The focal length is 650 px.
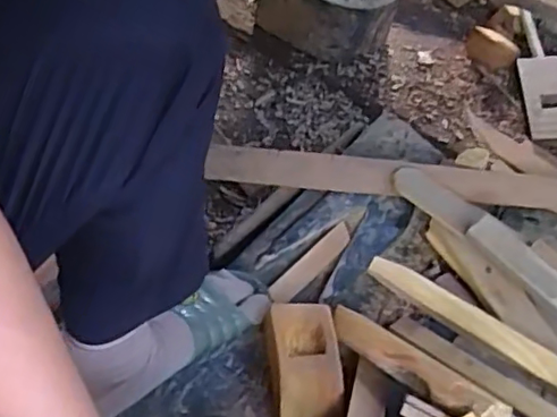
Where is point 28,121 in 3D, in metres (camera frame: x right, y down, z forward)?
(-0.135, -0.047, 0.344)

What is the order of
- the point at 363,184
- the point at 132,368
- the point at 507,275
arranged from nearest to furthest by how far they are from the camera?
the point at 132,368 → the point at 507,275 → the point at 363,184

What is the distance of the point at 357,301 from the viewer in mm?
766

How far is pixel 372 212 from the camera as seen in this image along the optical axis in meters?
0.816

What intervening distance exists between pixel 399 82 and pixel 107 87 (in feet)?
5.189

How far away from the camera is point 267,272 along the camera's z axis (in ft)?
2.526

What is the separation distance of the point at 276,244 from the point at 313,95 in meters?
1.090

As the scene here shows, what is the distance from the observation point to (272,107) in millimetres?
1779

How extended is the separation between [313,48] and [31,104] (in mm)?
1603

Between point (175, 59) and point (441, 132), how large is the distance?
148.6 centimetres

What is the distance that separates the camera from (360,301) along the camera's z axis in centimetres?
76.6

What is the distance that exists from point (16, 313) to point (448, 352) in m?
0.505

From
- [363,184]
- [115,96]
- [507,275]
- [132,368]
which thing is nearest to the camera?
[115,96]

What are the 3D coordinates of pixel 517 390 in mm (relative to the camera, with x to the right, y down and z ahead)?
(233, 176, 653)

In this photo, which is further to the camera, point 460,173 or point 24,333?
point 460,173

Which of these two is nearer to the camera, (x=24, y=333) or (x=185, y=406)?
(x=24, y=333)

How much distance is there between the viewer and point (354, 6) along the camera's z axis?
1757 millimetres

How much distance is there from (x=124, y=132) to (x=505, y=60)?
1.764 metres

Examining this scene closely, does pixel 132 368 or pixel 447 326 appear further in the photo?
pixel 447 326

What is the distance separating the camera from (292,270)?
0.773 metres

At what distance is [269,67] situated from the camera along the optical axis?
185.1 cm

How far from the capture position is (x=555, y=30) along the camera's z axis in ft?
6.378

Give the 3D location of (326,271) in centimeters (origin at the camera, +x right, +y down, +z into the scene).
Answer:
(5.6, 7.4, 77.6)
